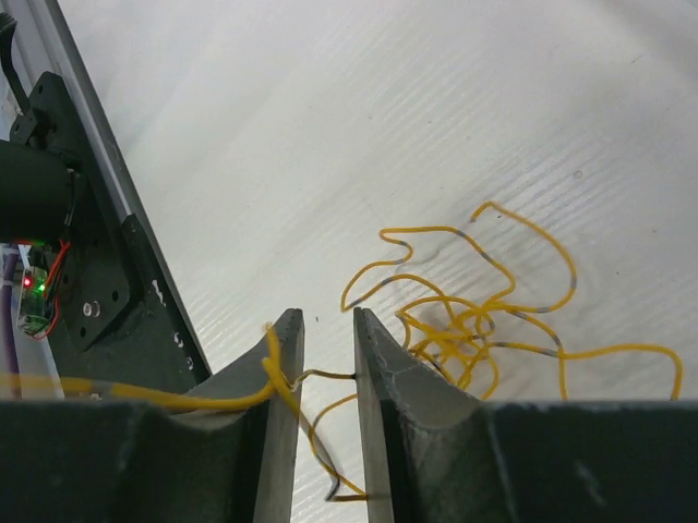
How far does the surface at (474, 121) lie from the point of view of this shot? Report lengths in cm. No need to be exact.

It's 18 cm away.

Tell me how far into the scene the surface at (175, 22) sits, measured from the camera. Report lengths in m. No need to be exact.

The depth is 0.27 m.

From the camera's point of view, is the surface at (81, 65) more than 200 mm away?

yes

